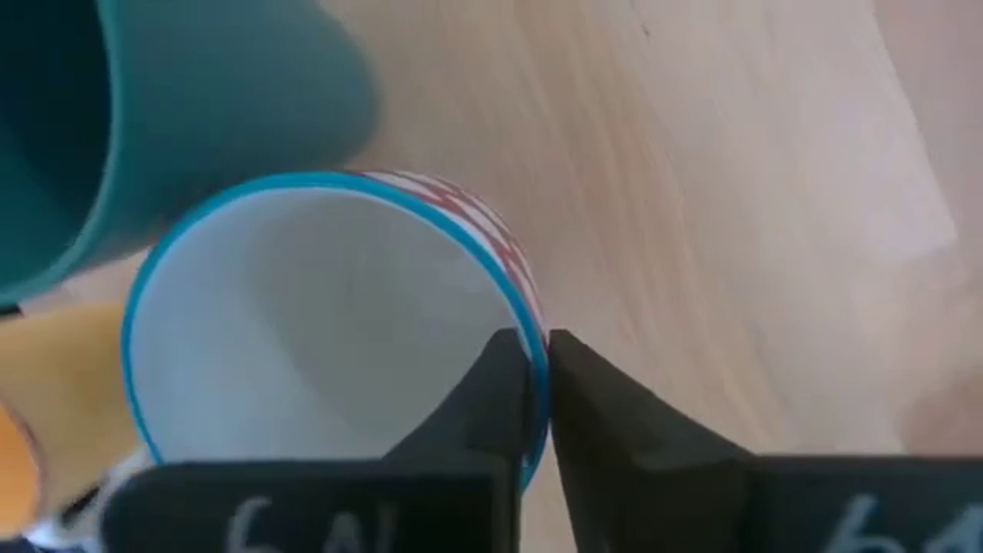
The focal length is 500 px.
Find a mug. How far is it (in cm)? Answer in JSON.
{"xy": [329, 289], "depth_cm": 13.7}
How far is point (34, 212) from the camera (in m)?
0.110
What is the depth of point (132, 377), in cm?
10.7
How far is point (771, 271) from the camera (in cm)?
21.4
